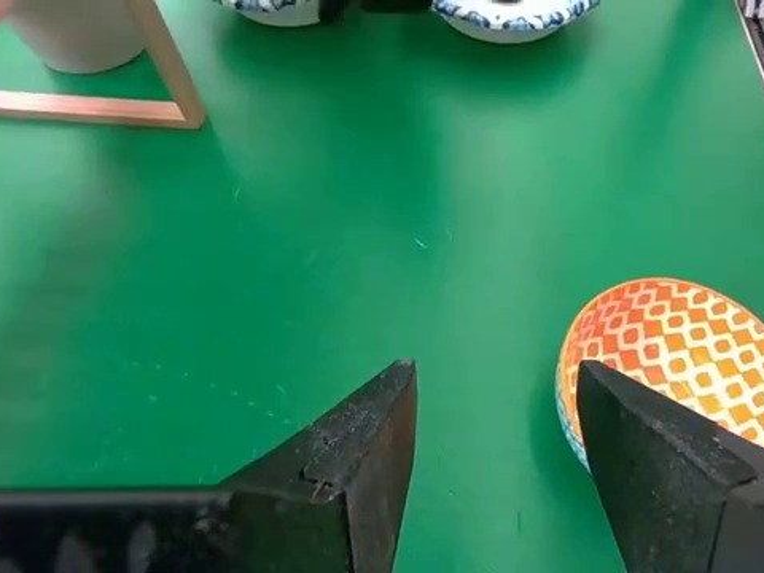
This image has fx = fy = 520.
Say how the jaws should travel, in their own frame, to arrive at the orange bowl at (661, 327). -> Right: 4.1 inches, then down: 2.3 inches, then forward: 6.3 inches.
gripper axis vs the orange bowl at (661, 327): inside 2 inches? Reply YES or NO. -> NO.
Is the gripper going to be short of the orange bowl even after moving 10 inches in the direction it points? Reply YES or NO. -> NO.
